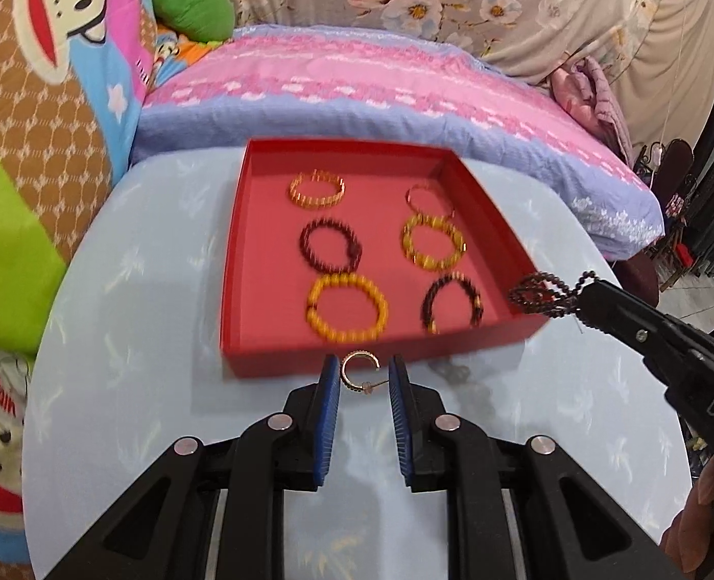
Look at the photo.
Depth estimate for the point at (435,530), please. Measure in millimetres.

154 mm

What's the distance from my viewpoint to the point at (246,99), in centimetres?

38.8 cm

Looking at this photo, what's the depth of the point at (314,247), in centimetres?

27.7 cm

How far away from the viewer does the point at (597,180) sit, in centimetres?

49.9 cm

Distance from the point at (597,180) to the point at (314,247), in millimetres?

630 mm

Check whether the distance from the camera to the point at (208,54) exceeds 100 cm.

No

